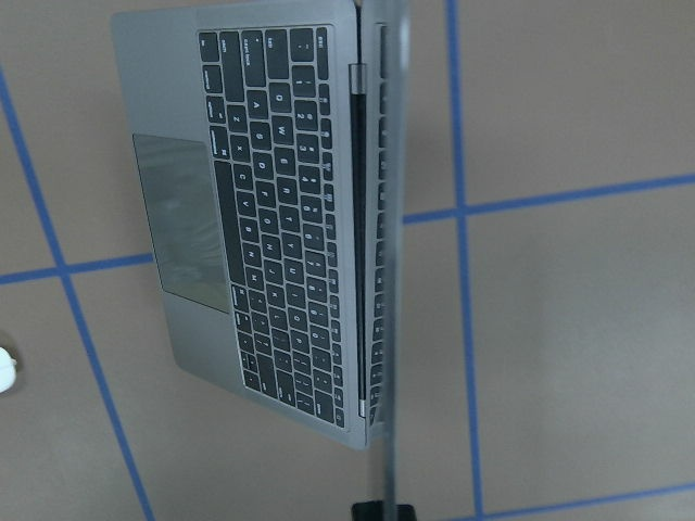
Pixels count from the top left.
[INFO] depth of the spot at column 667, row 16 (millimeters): 453
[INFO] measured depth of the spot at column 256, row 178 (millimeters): 316
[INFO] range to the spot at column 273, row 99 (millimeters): 287
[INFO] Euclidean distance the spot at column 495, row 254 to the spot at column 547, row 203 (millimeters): 72
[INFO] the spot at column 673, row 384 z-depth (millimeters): 571
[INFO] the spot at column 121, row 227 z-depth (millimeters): 507
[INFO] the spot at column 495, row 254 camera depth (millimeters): 526
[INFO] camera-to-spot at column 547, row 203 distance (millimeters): 503
